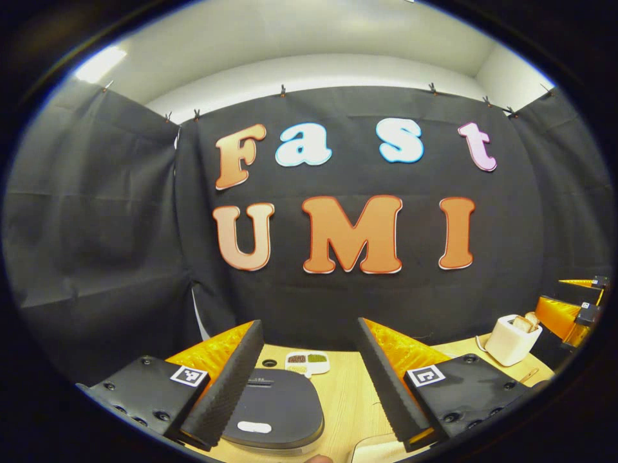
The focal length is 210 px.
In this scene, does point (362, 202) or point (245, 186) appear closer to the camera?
point (362, 202)

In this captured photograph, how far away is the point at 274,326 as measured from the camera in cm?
79.6

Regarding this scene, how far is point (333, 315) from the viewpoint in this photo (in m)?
0.72

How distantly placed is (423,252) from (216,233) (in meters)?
0.94

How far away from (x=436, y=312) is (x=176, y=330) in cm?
123.0

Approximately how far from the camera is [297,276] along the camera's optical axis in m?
0.78

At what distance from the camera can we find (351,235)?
2.345 ft

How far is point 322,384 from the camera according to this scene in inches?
15.28

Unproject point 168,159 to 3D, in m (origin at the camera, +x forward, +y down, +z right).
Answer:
(0.935, -0.488, -0.823)

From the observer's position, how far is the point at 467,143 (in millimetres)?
612

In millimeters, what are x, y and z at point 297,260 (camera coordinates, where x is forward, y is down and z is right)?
(780, 125, -46)

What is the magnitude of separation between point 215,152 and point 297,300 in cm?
92.5

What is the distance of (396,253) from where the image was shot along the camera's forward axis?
672mm

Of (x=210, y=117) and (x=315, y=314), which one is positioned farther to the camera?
(x=210, y=117)

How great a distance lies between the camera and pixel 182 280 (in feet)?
3.05

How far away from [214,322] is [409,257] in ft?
3.54
